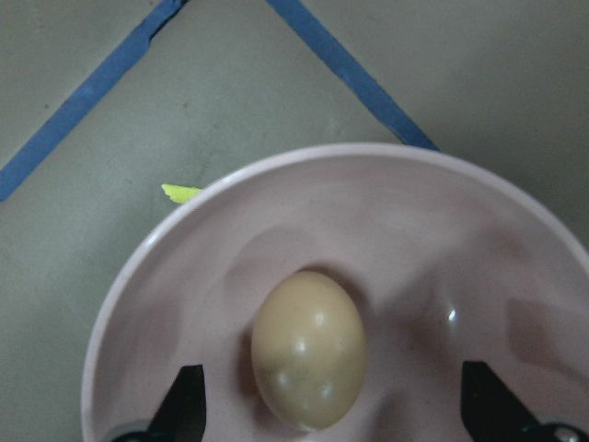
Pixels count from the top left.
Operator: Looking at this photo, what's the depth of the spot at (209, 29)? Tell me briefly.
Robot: Looks like 17.3 centimeters.
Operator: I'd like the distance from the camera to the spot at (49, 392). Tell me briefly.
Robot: It's about 19.0 centimeters away.
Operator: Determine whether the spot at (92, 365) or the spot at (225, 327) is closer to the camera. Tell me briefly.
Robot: the spot at (92, 365)
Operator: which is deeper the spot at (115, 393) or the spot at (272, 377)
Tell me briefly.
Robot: The spot at (272, 377), by depth.
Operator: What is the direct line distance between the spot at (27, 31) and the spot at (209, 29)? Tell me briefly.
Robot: Looks like 7.5 centimeters.
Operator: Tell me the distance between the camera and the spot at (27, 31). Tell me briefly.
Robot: It's 17.4 centimeters away.
